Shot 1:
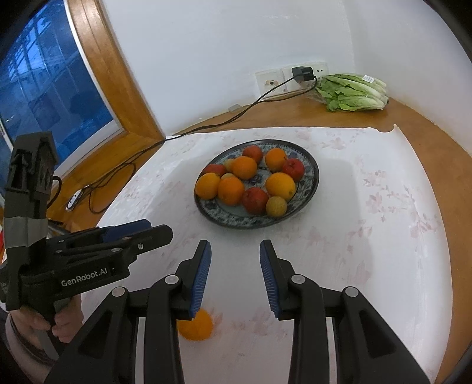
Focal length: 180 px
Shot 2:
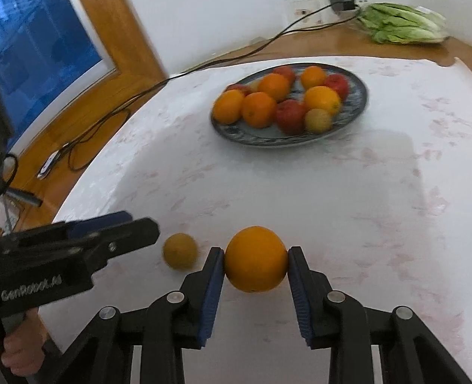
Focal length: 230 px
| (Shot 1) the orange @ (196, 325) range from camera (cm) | 12.6 |
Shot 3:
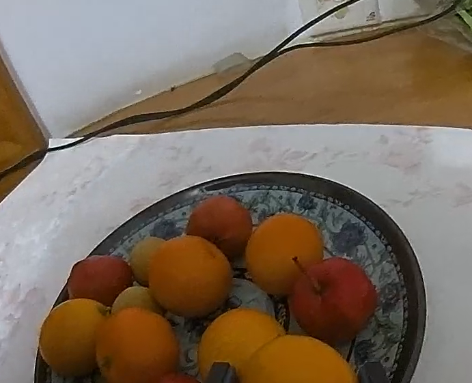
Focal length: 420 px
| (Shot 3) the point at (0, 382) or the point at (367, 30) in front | point at (0, 382) |
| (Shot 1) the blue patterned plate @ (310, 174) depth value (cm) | 22.5 |
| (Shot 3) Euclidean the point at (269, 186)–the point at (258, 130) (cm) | 10.6 |
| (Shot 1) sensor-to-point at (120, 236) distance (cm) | 16.0 |
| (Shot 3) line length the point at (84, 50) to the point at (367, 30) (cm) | 32.0 |
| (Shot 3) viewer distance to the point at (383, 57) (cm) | 37.9 |
